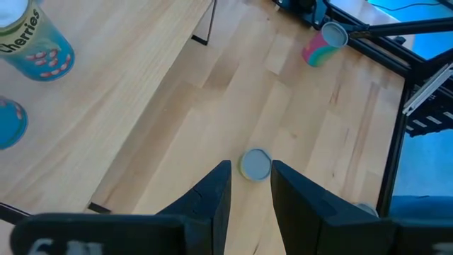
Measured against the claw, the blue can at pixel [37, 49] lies left.
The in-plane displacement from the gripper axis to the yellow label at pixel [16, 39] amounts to 21.8 centimetres to the left and 6.3 centimetres up.
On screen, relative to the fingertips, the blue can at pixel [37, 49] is higher.
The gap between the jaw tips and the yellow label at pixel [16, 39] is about 26.8 centimetres.
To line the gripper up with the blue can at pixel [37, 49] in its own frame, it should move 21.9 centimetres to the left and 5.3 centimetres up.
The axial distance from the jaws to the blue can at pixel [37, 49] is 16.5 centimetres.
